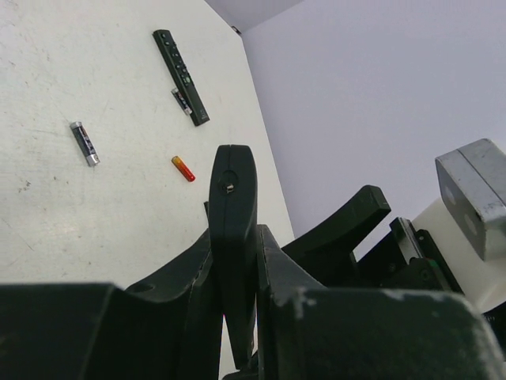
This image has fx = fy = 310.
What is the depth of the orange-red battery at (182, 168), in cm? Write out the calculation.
Real size ≈ 4.4 cm
Endpoints: (173, 157), (193, 180)
Size in pixels = sqrt((193 - 173)^2 + (180 - 157)^2) = 30 px
Distance = focal length * real size / size in pixels = 310 * 4.4 / 30 = 45.5 cm
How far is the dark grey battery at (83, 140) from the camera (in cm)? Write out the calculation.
Real size ≈ 4.4 cm
Endpoints: (74, 121), (95, 165)
Size in pixels = sqrt((95 - 74)^2 + (165 - 121)^2) = 49 px
Distance = focal length * real size / size in pixels = 310 * 4.4 / 49 = 27.8 cm
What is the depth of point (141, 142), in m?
0.38
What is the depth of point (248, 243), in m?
0.09
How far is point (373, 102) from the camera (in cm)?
74.4
